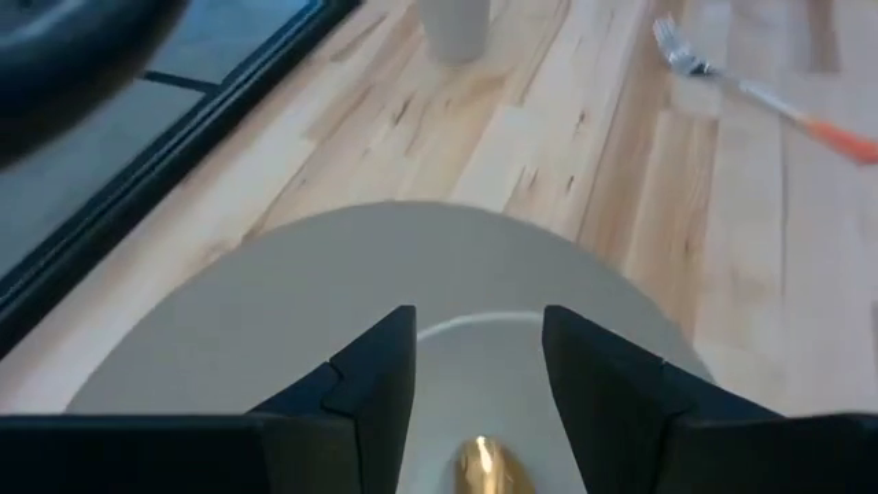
In a left-right flipped copy of this image, is the gripper to the right or left of the orange handle? -> right
If the camera rolled a half turn around its lens axis, which side of the image would the orange handle be on, left or right? -> left
